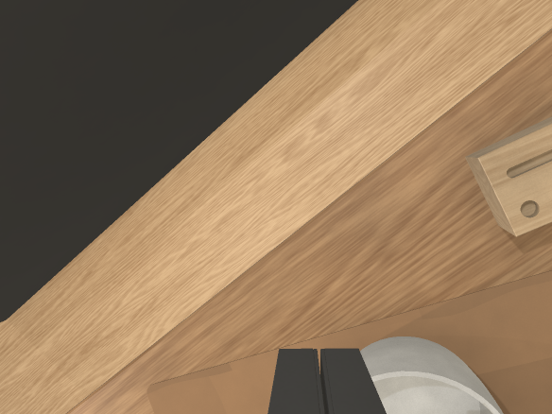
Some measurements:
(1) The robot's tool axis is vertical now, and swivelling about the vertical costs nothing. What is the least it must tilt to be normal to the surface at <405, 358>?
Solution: Roughly 86 degrees
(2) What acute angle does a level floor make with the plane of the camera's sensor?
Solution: Roughly 15 degrees
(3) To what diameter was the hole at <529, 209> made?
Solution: Roughly 1 centimeter
